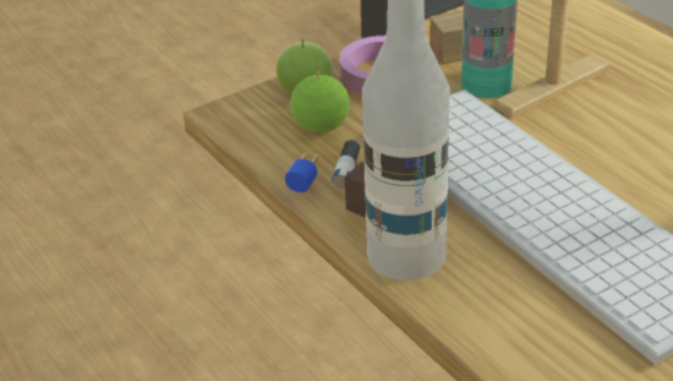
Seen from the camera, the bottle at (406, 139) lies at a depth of 96 cm.
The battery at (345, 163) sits 118 cm from the camera.
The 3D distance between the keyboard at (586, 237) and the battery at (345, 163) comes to 27 cm.
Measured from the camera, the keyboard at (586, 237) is 107 cm away.
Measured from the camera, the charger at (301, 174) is 116 cm away.
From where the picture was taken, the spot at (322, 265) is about 233 cm away.
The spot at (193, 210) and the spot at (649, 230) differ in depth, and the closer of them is the spot at (649, 230).
